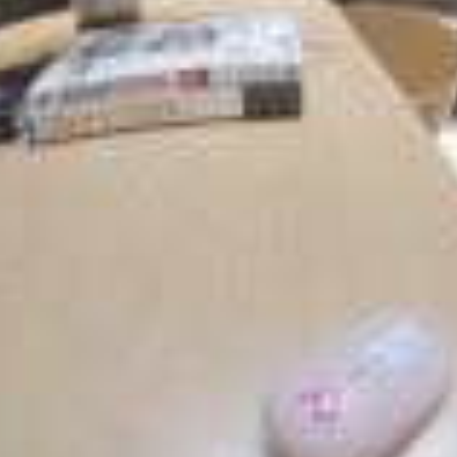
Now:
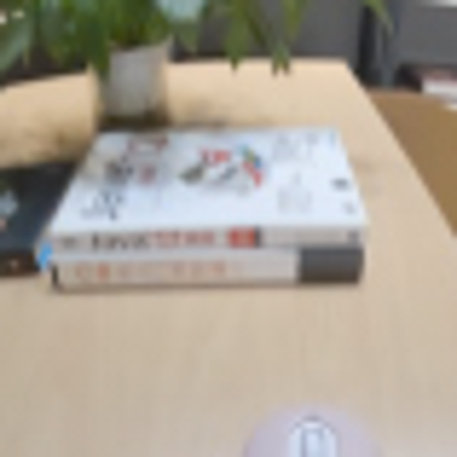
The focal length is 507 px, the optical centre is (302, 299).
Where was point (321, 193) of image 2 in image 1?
[266, 48]
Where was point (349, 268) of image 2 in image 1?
[291, 104]
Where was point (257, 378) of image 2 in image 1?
[199, 183]
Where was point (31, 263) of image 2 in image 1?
[12, 129]
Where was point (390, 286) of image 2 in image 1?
[331, 120]
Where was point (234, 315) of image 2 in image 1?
[184, 144]
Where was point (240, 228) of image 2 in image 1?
[189, 70]
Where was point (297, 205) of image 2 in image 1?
[243, 54]
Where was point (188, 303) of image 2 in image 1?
[144, 140]
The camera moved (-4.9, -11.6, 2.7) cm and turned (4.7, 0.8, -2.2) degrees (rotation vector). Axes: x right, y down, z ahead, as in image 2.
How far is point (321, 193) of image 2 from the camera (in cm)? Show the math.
In image 1: (266, 48)
Lens distortion: too large to triangulate
Depth by eye ~ 43.9 cm
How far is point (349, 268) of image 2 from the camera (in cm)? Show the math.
In image 1: (291, 104)
Lens distortion: too large to triangulate
Depth by eye ~ 42.2 cm
